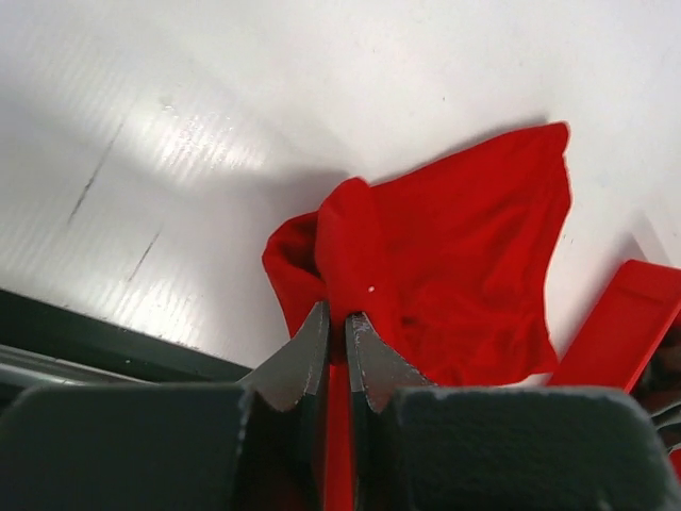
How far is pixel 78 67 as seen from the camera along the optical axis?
0.198 m

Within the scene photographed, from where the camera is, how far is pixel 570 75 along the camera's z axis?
358 mm

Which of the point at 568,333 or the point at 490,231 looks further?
the point at 568,333

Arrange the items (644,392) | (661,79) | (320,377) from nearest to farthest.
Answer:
(320,377) → (661,79) → (644,392)

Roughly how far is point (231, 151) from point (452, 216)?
0.173 metres

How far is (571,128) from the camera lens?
38.0cm

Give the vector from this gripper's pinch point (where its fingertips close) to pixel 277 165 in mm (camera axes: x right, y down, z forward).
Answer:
(-37, -76, 111)

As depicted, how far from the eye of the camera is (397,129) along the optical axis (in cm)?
29.4

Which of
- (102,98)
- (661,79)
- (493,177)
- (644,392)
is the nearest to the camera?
(102,98)

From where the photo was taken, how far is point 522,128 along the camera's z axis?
13.85 inches

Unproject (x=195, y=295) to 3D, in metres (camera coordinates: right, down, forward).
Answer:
(-0.089, 0.020, 0.258)

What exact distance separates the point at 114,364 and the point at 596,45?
0.445 meters

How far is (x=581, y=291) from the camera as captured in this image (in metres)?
0.471

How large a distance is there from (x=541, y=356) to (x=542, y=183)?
17.8 centimetres

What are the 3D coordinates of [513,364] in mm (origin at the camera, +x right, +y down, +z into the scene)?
(168, 100, 409)

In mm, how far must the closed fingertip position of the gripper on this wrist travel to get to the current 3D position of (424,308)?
195

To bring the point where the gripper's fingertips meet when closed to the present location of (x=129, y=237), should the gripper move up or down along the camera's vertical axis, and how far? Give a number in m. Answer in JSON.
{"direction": "up", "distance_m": 0.030}

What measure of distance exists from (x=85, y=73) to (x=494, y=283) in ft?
1.056

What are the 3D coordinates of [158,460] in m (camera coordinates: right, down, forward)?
(-0.014, 0.015, 0.031)

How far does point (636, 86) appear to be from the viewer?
1.319ft

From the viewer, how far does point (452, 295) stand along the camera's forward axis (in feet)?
1.129

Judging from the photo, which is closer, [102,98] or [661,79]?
[102,98]

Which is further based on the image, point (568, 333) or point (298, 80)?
point (568, 333)

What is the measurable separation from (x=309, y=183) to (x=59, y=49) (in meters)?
0.143

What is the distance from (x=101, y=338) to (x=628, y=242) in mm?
539

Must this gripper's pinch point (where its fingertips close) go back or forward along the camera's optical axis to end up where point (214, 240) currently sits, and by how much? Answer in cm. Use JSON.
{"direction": "forward", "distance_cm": 10.5}

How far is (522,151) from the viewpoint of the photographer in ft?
1.129
